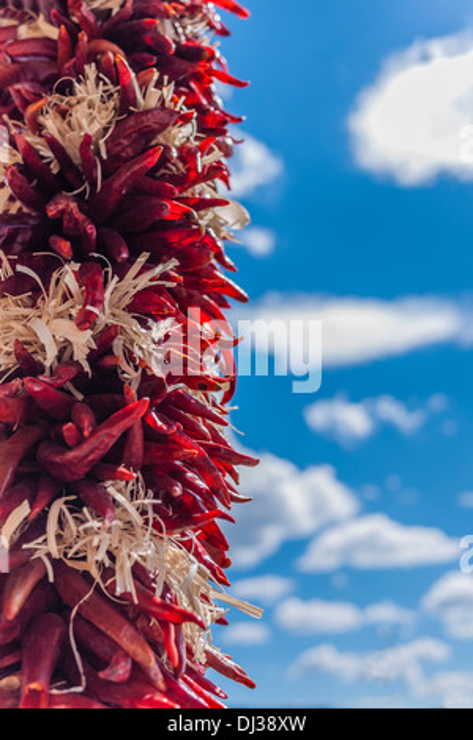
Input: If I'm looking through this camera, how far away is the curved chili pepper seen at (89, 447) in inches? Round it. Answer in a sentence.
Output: It's roughly 26 inches from the lens.
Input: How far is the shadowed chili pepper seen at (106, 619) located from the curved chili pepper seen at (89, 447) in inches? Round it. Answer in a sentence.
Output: They're about 3 inches apart.
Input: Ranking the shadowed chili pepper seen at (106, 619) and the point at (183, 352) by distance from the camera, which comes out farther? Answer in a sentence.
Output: I think the point at (183, 352).
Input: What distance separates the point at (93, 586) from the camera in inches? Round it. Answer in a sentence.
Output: It's roughly 26 inches from the lens.
